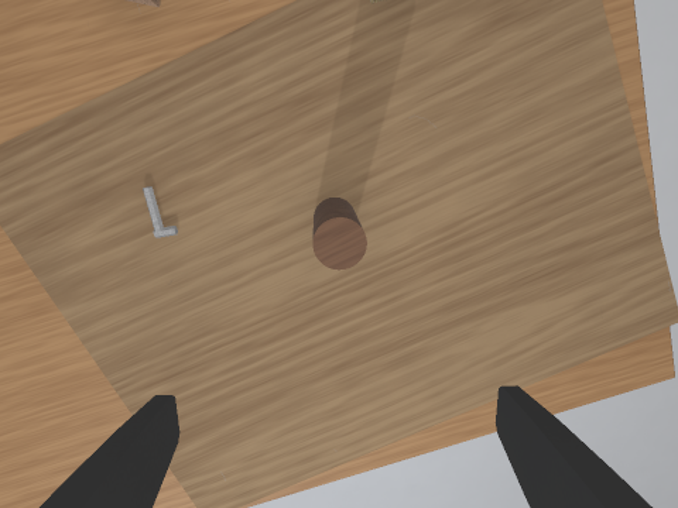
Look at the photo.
<question>Lateral shift needed to align the end effector with the hex key? No need to be exact. Reply in plain English.</question>
<answer>About 12 cm to the left, I think.</answer>
<question>tool tip to the spot at pixel (126, 184), in tool frame
No need to be exact. Reply in plain English.</question>
<answer>I'd say 14 cm to the left, 3 cm up and 20 cm forward.</answer>
<question>to point at the spot at pixel (225, 137) how must the gripper move in left right and up down
No need to be exact. Reply in plain English.</question>
<answer>The offset is 7 cm to the left and 6 cm up.</answer>
